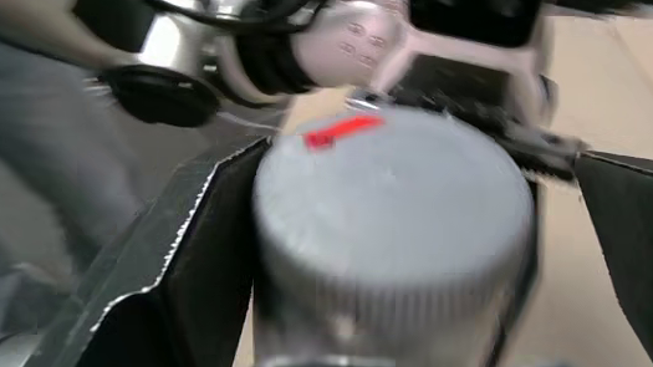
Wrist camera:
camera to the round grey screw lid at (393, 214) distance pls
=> 78 millimeters
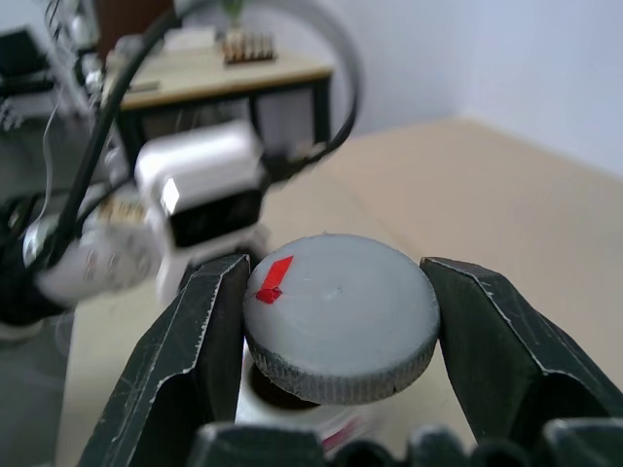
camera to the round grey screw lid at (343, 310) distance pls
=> 87 millimeters
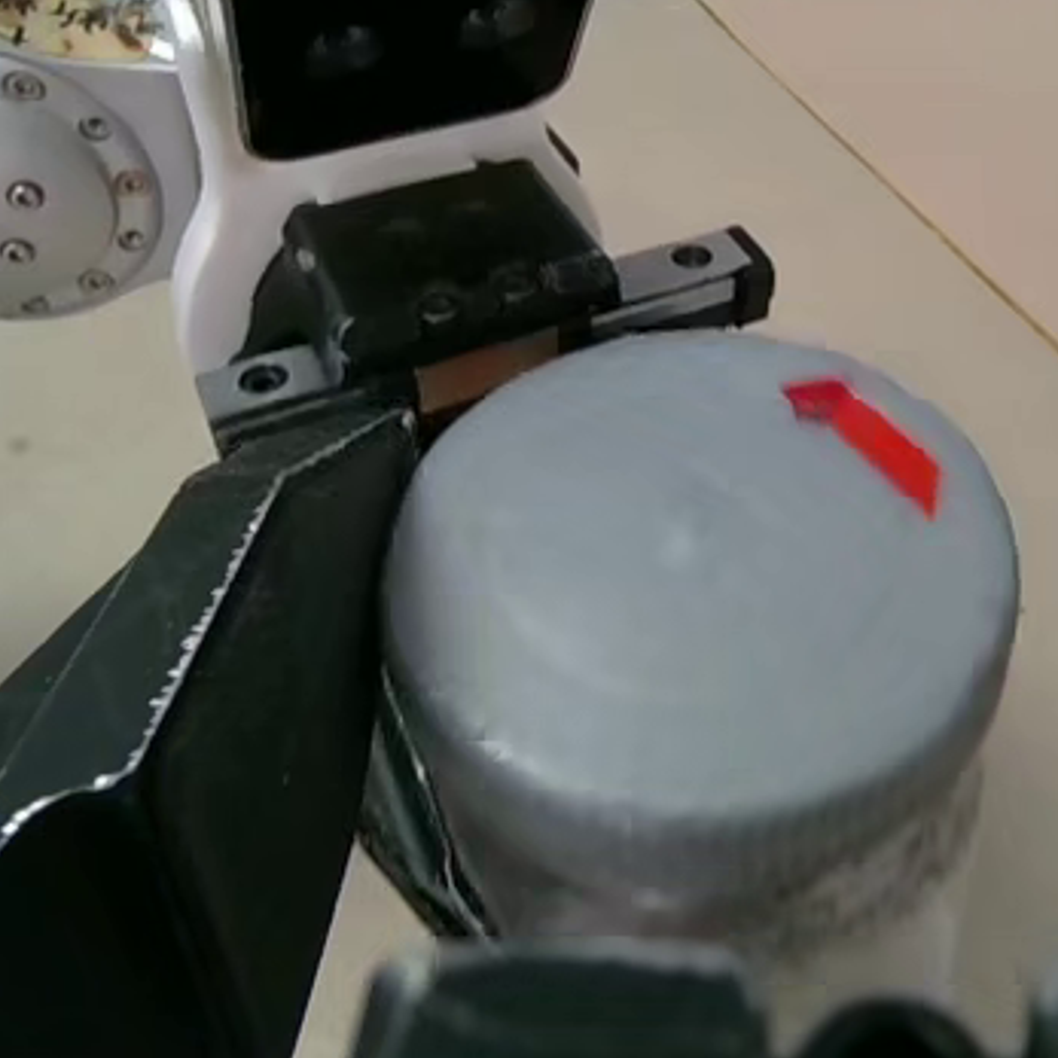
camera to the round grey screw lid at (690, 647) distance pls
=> 81 millimeters
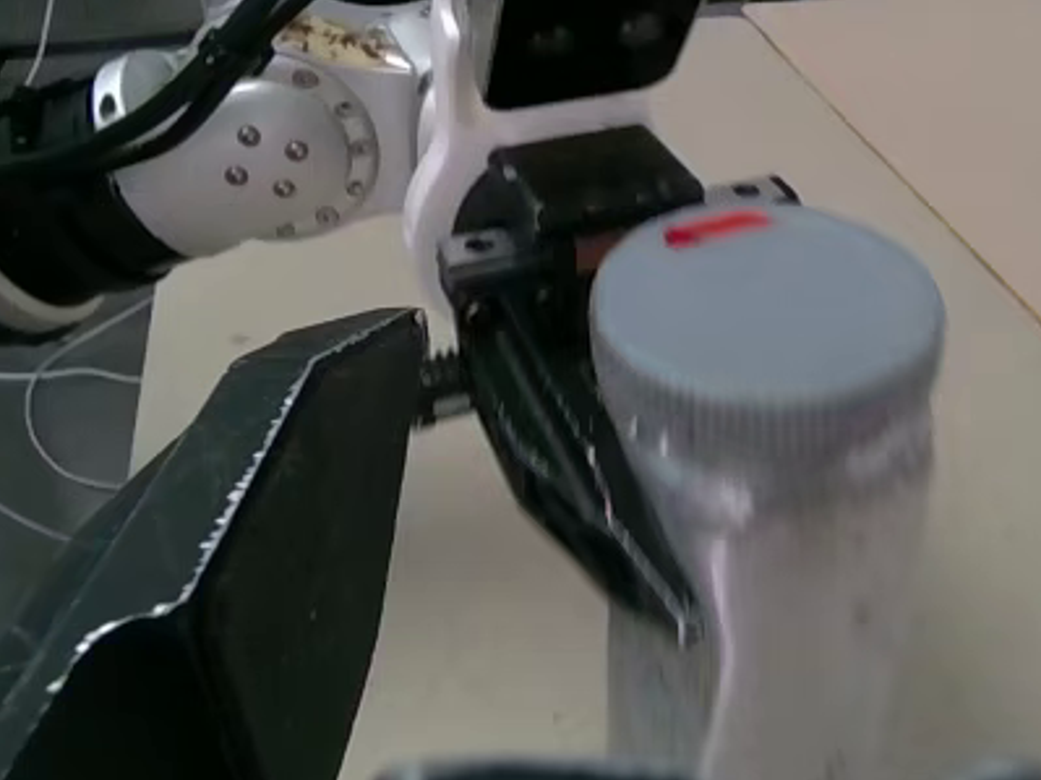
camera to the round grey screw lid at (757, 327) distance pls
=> 127 millimeters
